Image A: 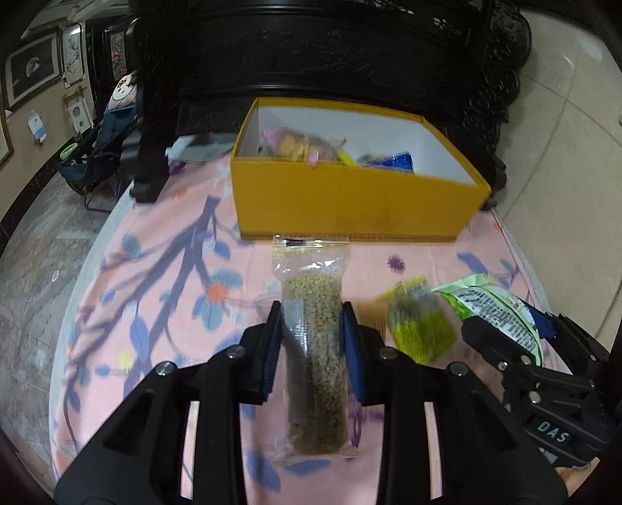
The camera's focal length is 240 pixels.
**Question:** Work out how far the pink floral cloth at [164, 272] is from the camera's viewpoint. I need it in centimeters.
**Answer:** 25.4 centimeters

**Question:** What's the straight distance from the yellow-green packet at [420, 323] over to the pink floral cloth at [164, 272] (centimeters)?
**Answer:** 30.6 centimeters

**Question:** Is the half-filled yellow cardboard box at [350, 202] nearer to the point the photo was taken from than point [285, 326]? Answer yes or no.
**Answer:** no

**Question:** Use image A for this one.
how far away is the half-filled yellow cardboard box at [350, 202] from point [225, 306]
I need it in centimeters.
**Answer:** 17.7 centimeters

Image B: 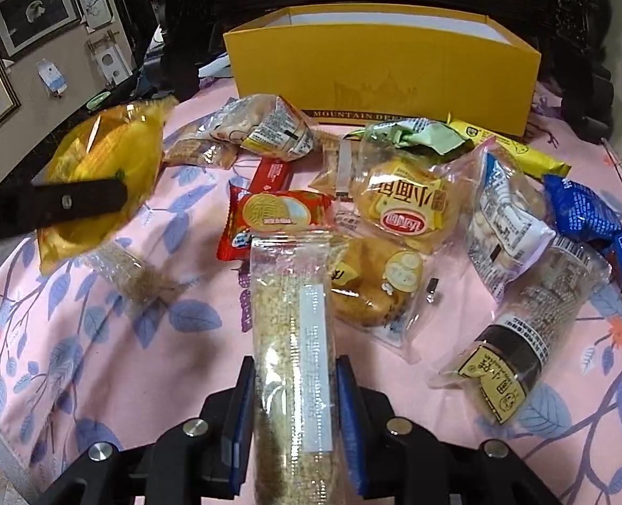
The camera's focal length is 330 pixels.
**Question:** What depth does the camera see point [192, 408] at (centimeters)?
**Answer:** 16.4 centimeters

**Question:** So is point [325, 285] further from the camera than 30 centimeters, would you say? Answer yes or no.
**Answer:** no

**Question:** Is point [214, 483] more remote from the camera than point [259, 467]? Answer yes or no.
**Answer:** no

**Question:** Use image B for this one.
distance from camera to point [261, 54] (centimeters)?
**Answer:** 29.6 centimeters

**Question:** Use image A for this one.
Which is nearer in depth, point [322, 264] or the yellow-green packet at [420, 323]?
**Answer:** point [322, 264]

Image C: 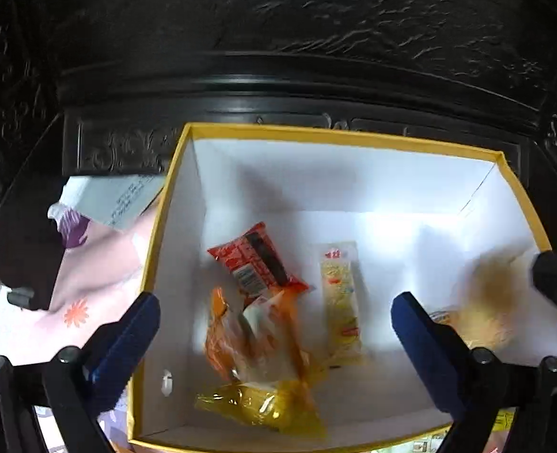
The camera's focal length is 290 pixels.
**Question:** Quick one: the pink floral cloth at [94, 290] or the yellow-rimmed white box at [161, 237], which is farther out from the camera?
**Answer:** the pink floral cloth

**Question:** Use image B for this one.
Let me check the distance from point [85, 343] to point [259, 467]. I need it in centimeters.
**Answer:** 19.3 centimeters

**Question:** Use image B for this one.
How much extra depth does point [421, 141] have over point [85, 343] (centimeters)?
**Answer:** 4.3 centimeters

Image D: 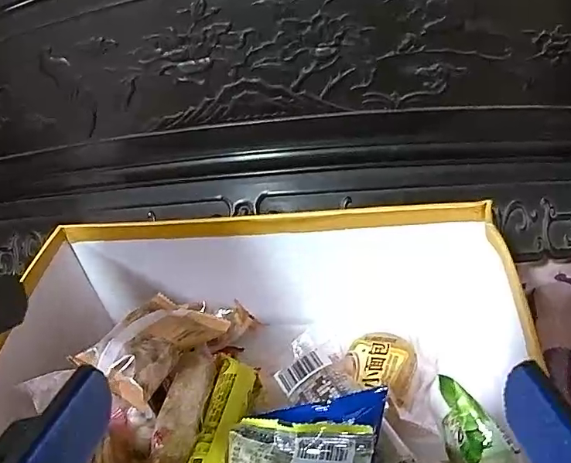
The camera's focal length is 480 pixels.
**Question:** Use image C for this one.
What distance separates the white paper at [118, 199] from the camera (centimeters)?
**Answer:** 31.7 centimeters

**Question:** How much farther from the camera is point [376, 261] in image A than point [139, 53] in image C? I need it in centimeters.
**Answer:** 8.6 centimeters

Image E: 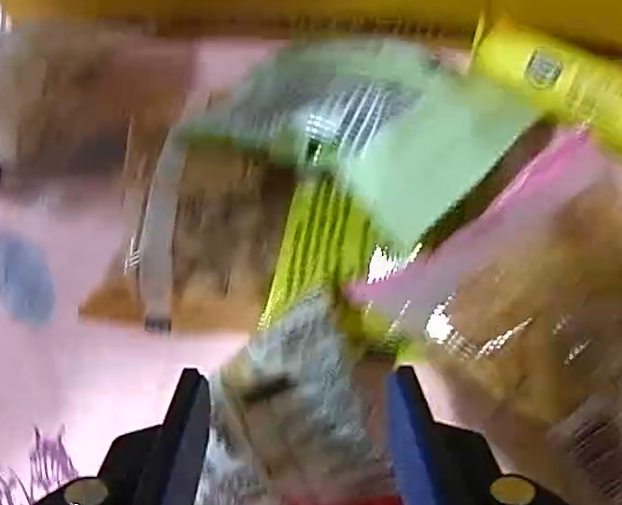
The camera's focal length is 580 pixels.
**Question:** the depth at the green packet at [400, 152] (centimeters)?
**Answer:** 14.9 centimeters

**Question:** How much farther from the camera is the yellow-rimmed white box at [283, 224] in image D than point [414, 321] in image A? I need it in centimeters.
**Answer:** 8.2 centimeters

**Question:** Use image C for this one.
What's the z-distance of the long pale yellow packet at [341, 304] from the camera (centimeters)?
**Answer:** 25.1 centimeters

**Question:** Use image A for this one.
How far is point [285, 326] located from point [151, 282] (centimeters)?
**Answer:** 22.4 centimeters

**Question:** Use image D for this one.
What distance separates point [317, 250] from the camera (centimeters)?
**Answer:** 32.4 centimeters

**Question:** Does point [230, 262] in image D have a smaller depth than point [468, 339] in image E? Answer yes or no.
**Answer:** no

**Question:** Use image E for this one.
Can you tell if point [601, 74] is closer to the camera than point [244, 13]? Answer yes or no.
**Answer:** yes

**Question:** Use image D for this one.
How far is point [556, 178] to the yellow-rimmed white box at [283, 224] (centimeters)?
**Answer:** 21.9 centimeters

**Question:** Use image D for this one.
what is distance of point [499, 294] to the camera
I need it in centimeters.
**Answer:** 26.8 centimeters

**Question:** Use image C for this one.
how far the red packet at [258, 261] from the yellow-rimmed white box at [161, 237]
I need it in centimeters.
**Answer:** 10.8 centimeters

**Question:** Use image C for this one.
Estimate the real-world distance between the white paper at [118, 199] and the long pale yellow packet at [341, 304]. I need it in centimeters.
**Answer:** 27.9 centimeters

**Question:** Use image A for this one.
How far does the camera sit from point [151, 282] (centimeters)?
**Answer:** 24.2 centimeters

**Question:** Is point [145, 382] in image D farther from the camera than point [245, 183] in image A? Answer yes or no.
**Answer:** yes

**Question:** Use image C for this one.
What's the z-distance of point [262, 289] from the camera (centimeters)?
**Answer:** 24.7 centimeters

